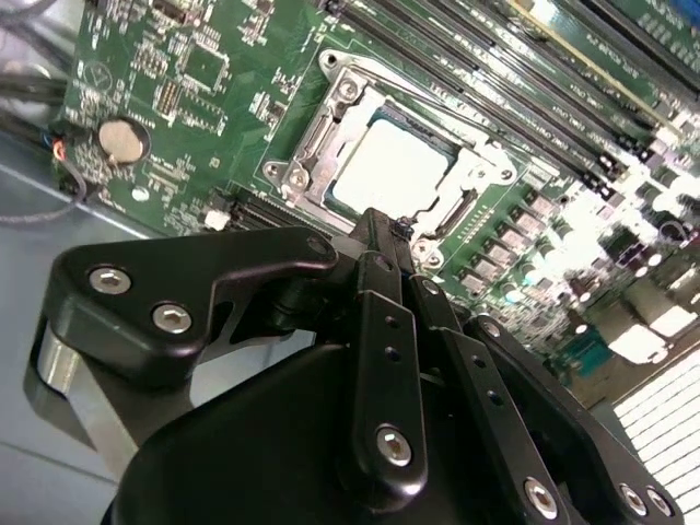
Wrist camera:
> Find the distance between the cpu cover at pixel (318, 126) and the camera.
18.8cm
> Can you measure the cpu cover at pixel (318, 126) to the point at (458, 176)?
6.6cm
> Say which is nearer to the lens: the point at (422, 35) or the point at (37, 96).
the point at (422, 35)
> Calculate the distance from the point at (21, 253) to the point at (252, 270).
14.4cm
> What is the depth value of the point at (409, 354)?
8.5cm
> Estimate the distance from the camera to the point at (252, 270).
9.1cm
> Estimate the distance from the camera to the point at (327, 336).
11.0cm
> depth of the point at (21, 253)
17.7cm
